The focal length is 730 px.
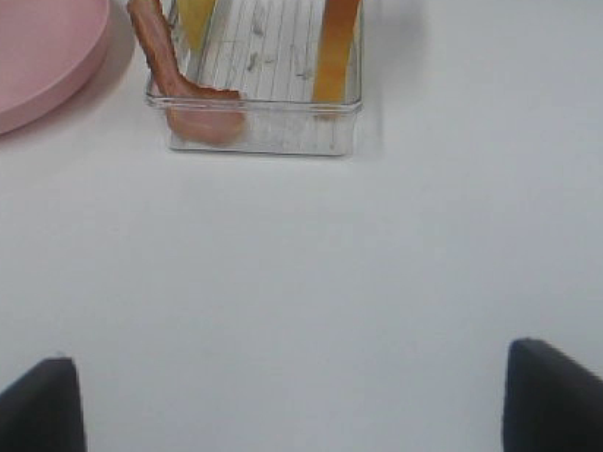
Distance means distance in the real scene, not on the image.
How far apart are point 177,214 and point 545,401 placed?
357 millimetres

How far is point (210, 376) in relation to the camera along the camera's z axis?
1.236 ft

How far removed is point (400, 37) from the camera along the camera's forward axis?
1.800 ft

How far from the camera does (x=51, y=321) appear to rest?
397mm

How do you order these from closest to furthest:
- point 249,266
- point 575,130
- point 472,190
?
1. point 249,266
2. point 472,190
3. point 575,130

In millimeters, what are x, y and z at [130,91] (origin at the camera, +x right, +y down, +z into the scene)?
(-120, -95, 512)

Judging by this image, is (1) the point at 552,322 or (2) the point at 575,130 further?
(2) the point at 575,130

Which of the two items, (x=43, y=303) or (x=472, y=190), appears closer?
(x=43, y=303)

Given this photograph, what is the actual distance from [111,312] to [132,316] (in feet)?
0.039

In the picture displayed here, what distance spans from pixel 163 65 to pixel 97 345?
0.174 m

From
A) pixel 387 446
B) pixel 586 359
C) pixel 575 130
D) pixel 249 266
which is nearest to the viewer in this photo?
pixel 387 446

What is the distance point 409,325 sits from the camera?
396 mm

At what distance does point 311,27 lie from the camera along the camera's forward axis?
555 mm

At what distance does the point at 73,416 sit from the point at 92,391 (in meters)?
0.273

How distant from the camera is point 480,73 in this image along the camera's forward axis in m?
0.522

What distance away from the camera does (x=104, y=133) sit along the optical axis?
48.5cm

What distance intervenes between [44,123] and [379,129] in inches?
8.89

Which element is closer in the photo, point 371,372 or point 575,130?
point 371,372

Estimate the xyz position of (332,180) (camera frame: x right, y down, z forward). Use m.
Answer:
(0.020, -0.029, 0.460)

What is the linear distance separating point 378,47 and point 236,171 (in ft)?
0.518

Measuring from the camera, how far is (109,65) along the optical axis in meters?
0.529

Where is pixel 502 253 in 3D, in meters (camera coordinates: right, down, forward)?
(0.116, 0.016, 0.426)

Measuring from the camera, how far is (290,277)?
415 mm
